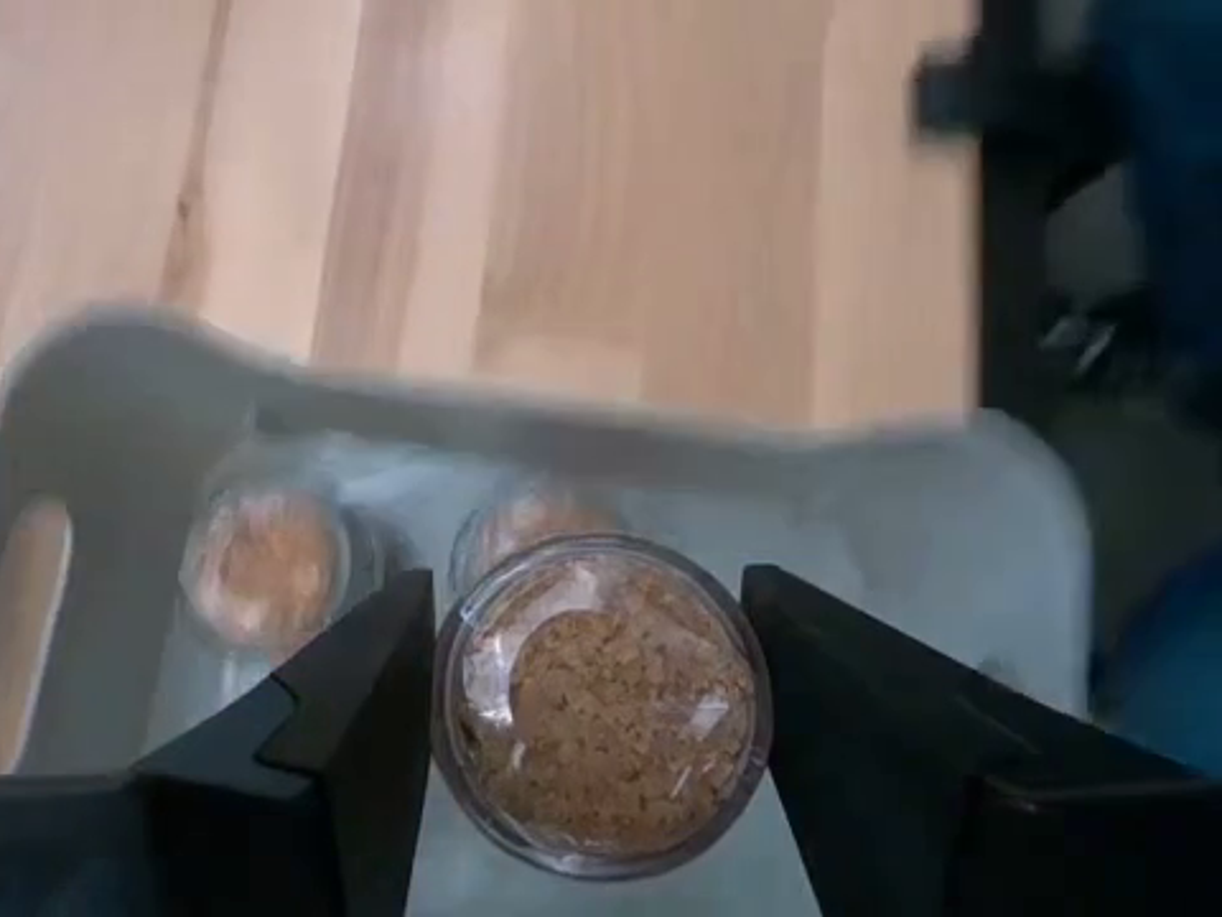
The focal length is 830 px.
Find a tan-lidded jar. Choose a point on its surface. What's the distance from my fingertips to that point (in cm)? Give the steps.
Where the fingertips would meet: at (577, 611), depth ≈ 11.0 cm
Tan-lidded jar: at (599, 678), depth ≈ 8.7 cm
Forward = object depth - fingertip depth = 8.7 - 11.0 = -2.3 cm
Right of the fingertips ≈ 0.0 cm
Down from the fingertips ≈ 0.3 cm
Straight-line distance = √(forward² + right² + down²) = √((-2.3)² + 0.0² + 0.3²) = 2.3 cm
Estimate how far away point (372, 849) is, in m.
0.073
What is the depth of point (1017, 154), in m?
0.251
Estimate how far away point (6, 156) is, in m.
0.255
